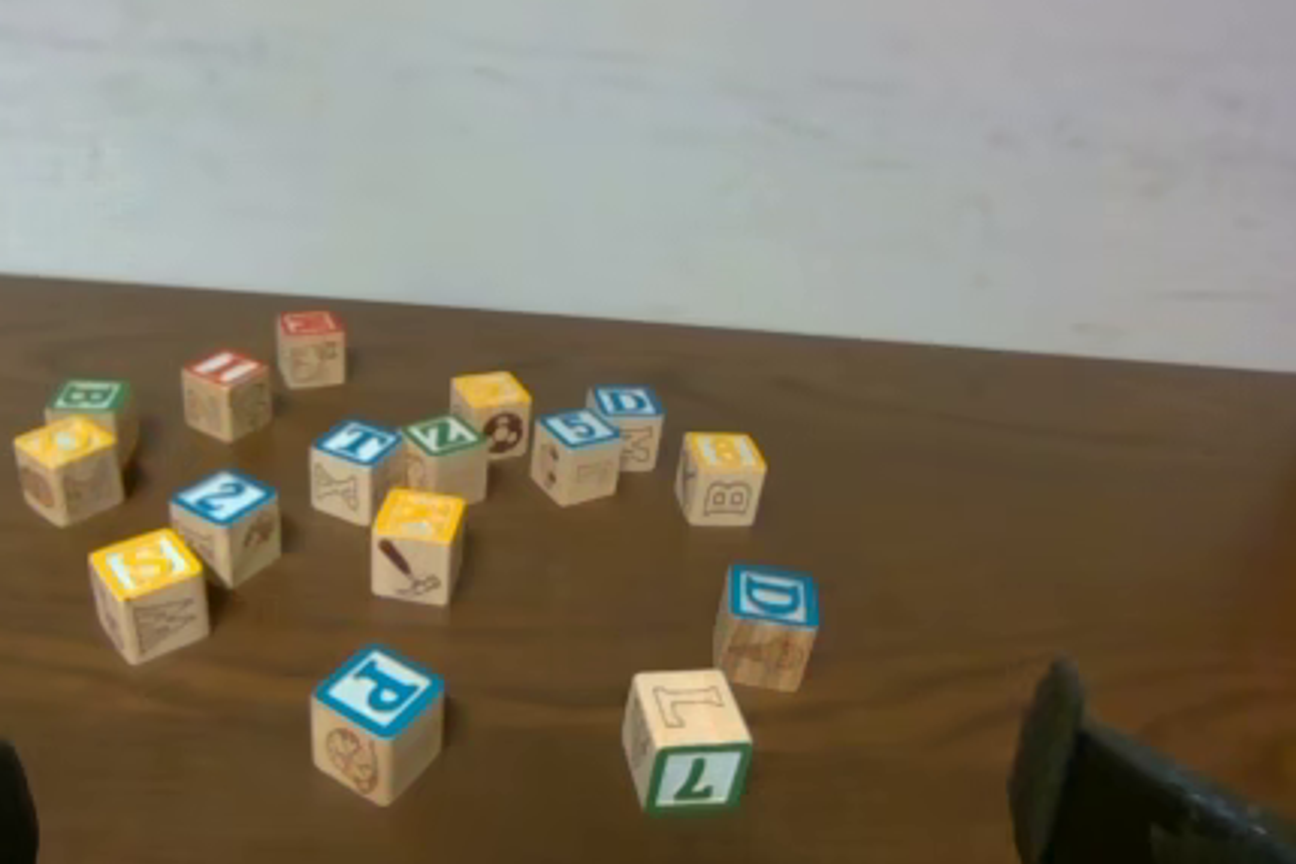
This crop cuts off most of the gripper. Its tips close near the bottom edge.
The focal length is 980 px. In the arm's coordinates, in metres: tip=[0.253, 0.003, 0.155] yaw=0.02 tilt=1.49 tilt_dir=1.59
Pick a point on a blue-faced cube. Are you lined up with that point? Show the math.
Blue-faced cube: pixel (379, 699)
Spot straight below the gripper: below the picture
Gap right in the picture ≈ -0.034 m
Gap up in the picture ≈ 0.155 m
Picture right, in the arm's axes = (cos(yaw), sin(yaw)) = (cos(0.02), sin(0.02)) = (1.000, 0.020)
Picture up, in the arm's axes = (-sin(yaw), cos(yaw)) = (-0.020, 1.000)
Move = gap right × picture right + gap up × picture up = -0.034 × (1.000, 0.020) + 0.155 × (-0.020, 1.000) = (-0.037, 0.154) m
Target = tip + move = (0.253, 0.003) + (-0.037, 0.154) = (0.216, 0.157) m
Distance to move = √((-0.037)² + 0.154²) = 0.158 m
Lined up (within 0.02 m)? 0.158 ≥ 0.02, so no
